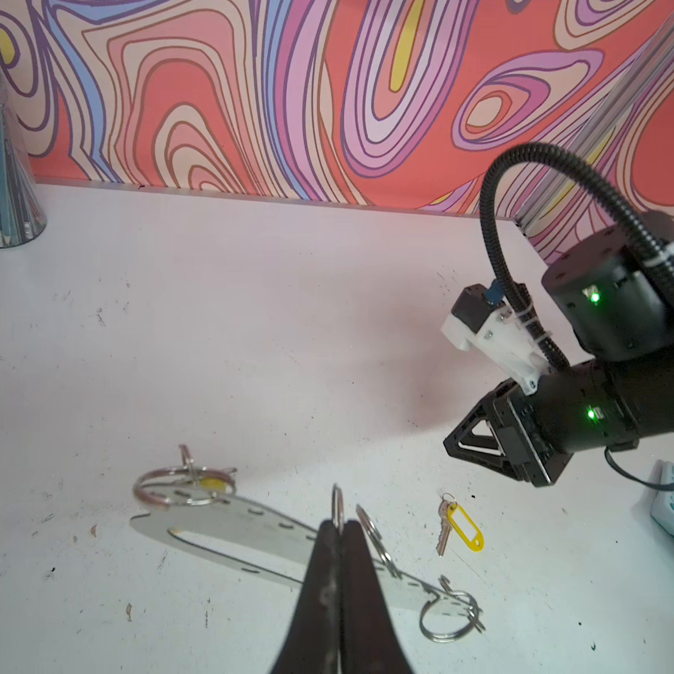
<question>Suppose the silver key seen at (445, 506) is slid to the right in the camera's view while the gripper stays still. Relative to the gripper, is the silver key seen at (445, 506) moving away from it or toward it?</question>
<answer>away from it</answer>
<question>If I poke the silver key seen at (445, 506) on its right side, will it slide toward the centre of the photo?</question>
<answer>yes</answer>
